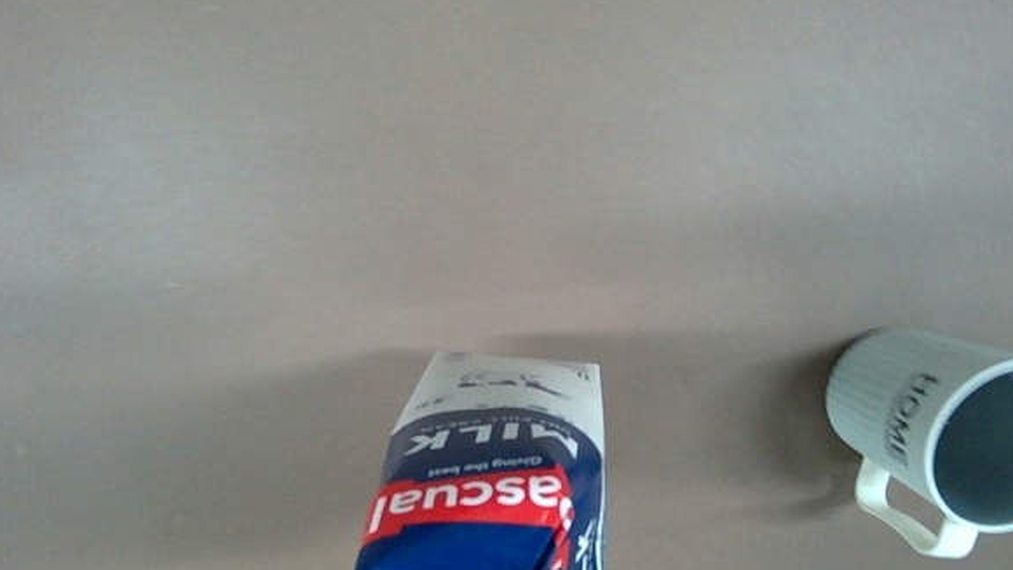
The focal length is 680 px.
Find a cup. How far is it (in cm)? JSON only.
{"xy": [991, 431], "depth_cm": 35.8}
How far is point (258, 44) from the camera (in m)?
0.33
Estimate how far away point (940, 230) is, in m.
0.38
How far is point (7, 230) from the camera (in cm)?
34.7
